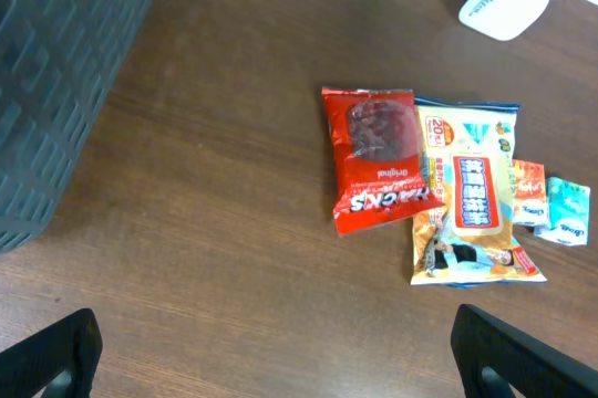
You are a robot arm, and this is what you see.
On the horizontal axis of the image, the gripper is positioned relative to the dark basket at pixel (23, 55) on the right.
The red bag at pixel (382, 187) sits, compared with the dark basket at pixel (23, 55), to the right in the photo.
the on-screen vertical direction for getting the dark basket at pixel (23, 55) to the red bag at pixel (382, 187) is down
Pushing the dark basket at pixel (23, 55) to the red bag at pixel (382, 187) moves it, in depth from the camera, farther
